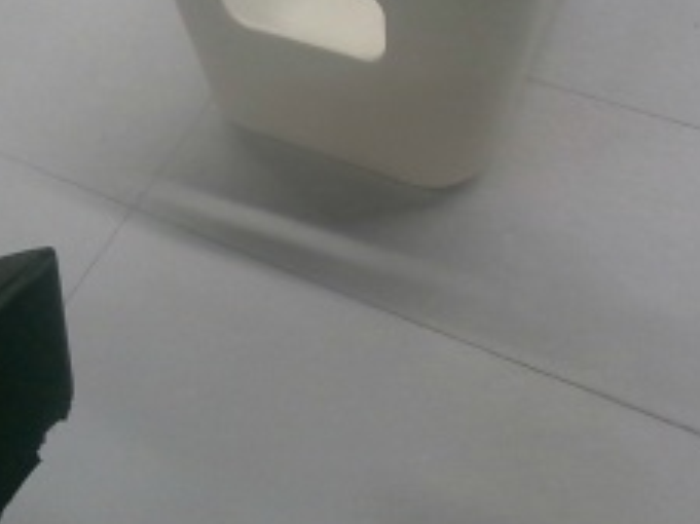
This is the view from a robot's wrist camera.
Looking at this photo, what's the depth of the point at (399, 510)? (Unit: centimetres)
Roughly 15.7 centimetres from the viewpoint.
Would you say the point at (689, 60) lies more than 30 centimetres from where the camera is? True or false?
false
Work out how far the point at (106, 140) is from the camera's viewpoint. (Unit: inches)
The point at (106, 140) sits about 8.4 inches away.
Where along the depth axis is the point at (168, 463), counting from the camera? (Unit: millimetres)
Its depth is about 164 millimetres.
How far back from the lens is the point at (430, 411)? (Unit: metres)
Approximately 0.167 metres.
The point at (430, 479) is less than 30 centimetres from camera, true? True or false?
true
